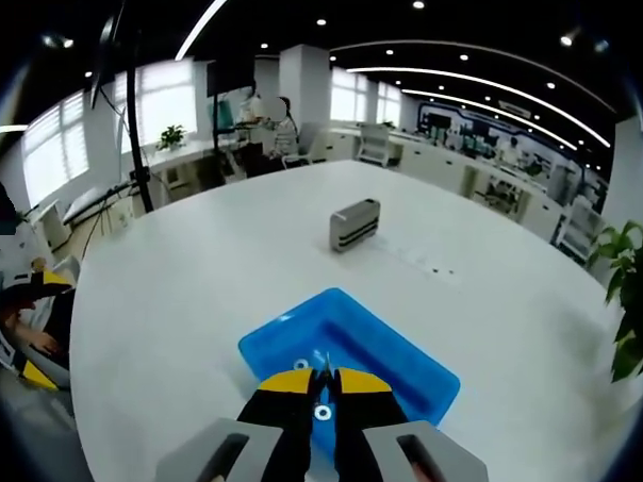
Input: What distance is the spot at pixel <401, 305> from the camera at in feet? A rough figure will do. Say it as you would aloud.
Output: one foot
Input: the depth at the spot at pixel <385, 100> in feet? A rough figure will do. Say it as you would aloud.
Output: eighteen feet
Input: Does the spot at pixel <430, 137> appear closer to the camera than the spot at pixel <503, 360> in this picture?
Output: no
Input: I want to know how far the spot at pixel <430, 137> is from the container at <347, 344>. Use feet. A rough figure will do. Say it as you would aloud.
Output: nineteen feet
Input: Would you say the spot at pixel <270, 302> or the container at <347, 344> is farther from the camera?
Output: the spot at pixel <270, 302>
Input: Can you estimate how far the spot at pixel <252, 163> is from the spot at pixel <401, 305> in feet? A rough figure will do. Say it as you would aloud.
Output: seven feet
Input: What's nearer the camera in this picture, the spot at pixel <377, 76> or the spot at pixel <252, 163>?
Output: the spot at pixel <252, 163>
